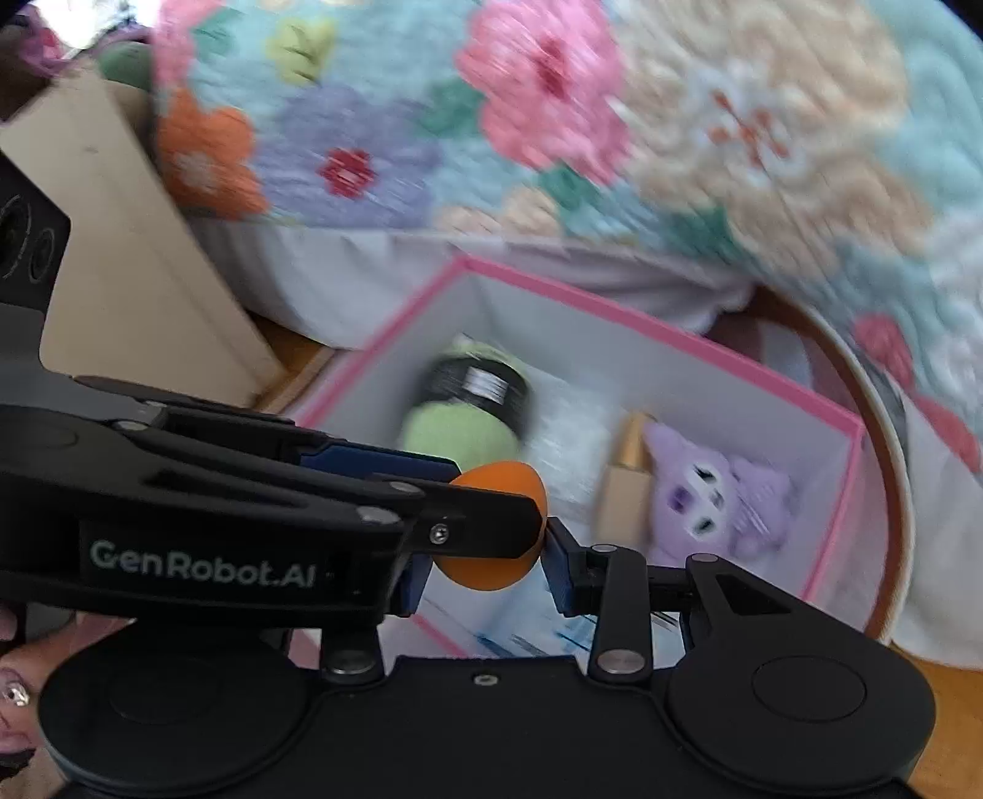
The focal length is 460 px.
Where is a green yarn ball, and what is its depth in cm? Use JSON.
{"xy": [459, 431], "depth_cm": 27.6}
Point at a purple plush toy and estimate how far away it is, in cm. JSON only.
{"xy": [718, 506], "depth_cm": 24.7}
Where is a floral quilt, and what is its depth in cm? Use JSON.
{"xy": [803, 145], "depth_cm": 11.7}
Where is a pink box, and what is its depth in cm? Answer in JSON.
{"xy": [704, 389], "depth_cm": 25.2}
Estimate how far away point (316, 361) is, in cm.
45.5
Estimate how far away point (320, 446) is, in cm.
14.1
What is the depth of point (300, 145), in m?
0.289
